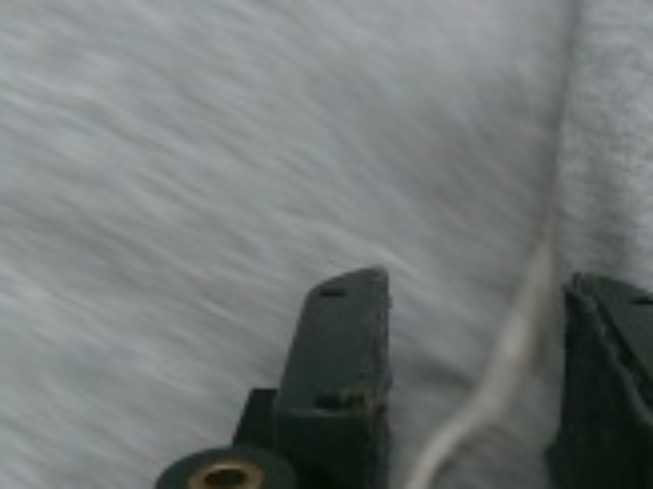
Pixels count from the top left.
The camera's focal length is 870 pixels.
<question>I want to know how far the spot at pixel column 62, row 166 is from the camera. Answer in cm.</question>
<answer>11.4cm.</answer>
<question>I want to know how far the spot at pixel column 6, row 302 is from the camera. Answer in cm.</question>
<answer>10.4cm.</answer>
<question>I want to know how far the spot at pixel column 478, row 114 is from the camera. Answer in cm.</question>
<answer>11.7cm.</answer>
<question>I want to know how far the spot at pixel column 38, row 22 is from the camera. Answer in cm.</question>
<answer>13.1cm.</answer>
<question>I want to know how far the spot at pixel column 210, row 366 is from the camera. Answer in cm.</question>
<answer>10.0cm.</answer>
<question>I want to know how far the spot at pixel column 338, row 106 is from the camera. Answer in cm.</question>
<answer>11.9cm.</answer>
